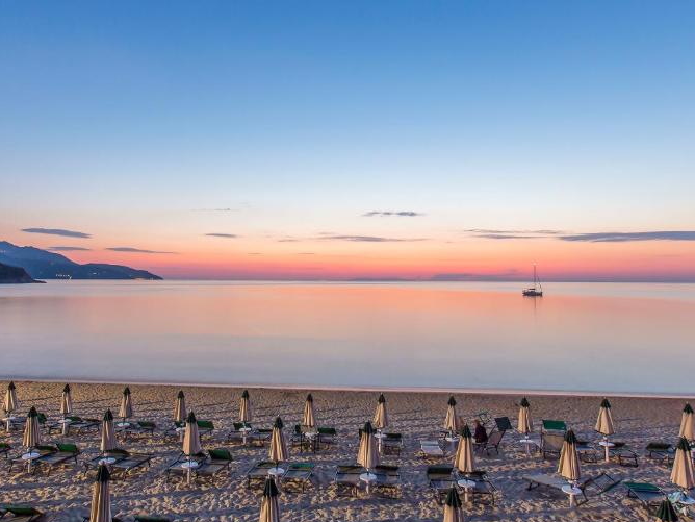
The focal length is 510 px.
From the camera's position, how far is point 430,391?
22433 millimetres

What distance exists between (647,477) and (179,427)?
38.8 feet

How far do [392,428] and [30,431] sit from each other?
990 centimetres

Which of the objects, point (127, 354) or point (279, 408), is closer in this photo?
point (279, 408)

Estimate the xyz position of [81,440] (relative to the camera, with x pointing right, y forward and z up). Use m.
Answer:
(-7.35, 13.56, -4.97)

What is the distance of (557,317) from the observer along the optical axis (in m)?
79.3

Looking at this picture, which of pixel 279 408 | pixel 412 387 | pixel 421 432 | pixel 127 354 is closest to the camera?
pixel 421 432

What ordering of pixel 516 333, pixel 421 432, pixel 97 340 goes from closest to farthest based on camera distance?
1. pixel 421 432
2. pixel 97 340
3. pixel 516 333

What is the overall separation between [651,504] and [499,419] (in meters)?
4.13

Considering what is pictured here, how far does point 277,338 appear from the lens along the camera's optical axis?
51.2 m

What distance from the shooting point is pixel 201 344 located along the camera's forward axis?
45.5m

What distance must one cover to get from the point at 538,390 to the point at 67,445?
917 inches

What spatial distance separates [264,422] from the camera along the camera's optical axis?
1623 centimetres

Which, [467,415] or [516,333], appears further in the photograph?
[516,333]

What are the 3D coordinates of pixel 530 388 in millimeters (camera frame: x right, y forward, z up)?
(9882, 28562, -7021)

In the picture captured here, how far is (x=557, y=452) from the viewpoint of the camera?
1331cm

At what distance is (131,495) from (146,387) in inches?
468

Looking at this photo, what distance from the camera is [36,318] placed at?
68790 millimetres

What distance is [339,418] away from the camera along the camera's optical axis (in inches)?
666

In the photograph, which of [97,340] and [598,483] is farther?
[97,340]

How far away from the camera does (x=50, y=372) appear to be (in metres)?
29.8

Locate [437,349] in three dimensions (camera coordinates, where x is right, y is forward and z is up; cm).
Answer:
(746, 4364, -759)

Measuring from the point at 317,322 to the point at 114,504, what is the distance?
58.4 m
